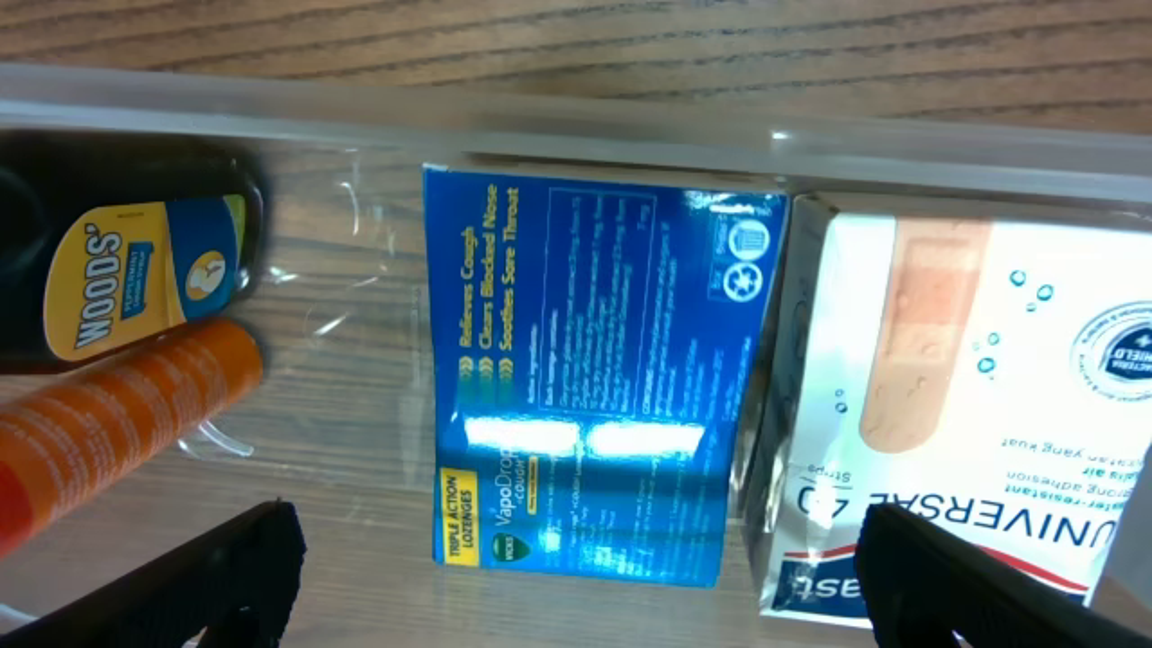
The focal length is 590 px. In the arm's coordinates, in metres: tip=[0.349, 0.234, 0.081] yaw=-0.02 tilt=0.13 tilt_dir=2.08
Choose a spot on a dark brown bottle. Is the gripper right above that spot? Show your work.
Dark brown bottle: at (130, 207)
Spot straight below the gripper: (585, 398)
Gap right in the image ≈ -0.101 m
Gap up in the image ≈ 0.047 m
Image right, in the arm's axes = (cos(yaw), sin(yaw)) = (cos(-0.02), sin(-0.02)) = (1.000, -0.020)
Image up, in the arm's axes = (-sin(yaw), cos(yaw)) = (0.020, 1.000)
Move = gap right × image right + gap up × image up = -0.101 × (1.000, -0.020) + 0.047 × (0.020, 1.000) = (-0.100, 0.049) m
Goal = tip + move = (0.349, 0.234) + (-0.100, 0.049) = (0.249, 0.283) m
Length of the move = √((-0.100)² + 0.049²) = 0.111 m
Lined up (within 0.02 m)? 0.111 ≥ 0.02, so no
